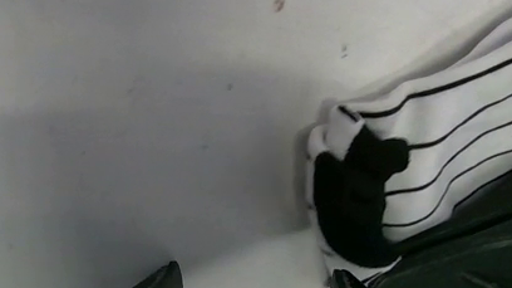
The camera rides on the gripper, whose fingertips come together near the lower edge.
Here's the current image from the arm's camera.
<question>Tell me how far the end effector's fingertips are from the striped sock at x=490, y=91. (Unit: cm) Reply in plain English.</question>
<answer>The striped sock at x=490, y=91 sits 9.9 centimetres from the gripper's fingertips.</answer>
